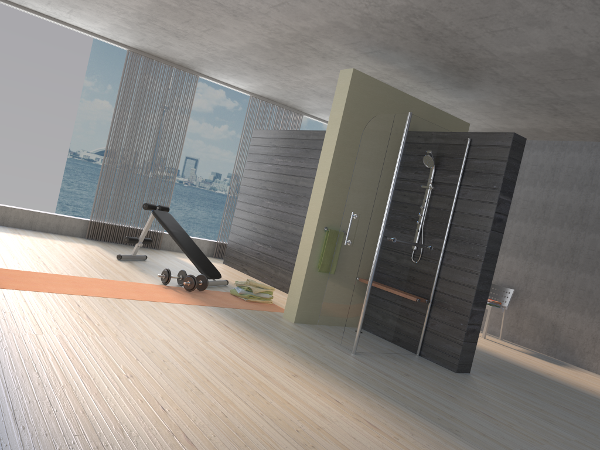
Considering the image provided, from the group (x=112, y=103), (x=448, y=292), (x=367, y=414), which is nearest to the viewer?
(x=367, y=414)

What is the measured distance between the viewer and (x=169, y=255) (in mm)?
7620

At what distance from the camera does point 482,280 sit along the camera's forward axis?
4539mm

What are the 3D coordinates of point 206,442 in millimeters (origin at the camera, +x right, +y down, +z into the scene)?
(-404, 939, 2247)

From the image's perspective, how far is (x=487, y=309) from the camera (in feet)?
24.1

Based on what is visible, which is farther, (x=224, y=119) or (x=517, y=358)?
(x=224, y=119)

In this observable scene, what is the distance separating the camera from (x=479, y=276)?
451 centimetres

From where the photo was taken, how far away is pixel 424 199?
15.0 ft

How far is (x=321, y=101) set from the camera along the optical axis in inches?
309

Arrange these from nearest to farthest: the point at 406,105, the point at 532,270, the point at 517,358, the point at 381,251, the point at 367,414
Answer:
the point at 367,414
the point at 381,251
the point at 406,105
the point at 517,358
the point at 532,270

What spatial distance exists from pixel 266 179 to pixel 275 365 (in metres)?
4.33

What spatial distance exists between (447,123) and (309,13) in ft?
7.14

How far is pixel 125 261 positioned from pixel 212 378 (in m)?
3.63

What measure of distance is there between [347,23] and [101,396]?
359cm

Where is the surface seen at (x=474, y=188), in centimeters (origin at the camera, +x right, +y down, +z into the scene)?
(158, -33, 470)

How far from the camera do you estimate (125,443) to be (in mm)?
2077

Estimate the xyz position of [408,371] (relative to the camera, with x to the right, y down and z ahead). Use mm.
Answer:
(884, 1189, 4225)

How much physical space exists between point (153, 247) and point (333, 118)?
407 centimetres

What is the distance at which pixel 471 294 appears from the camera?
4.54 meters

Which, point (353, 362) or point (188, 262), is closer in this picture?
point (353, 362)

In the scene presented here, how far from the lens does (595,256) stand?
631cm

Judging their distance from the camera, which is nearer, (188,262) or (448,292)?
(448,292)

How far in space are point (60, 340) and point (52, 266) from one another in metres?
2.23
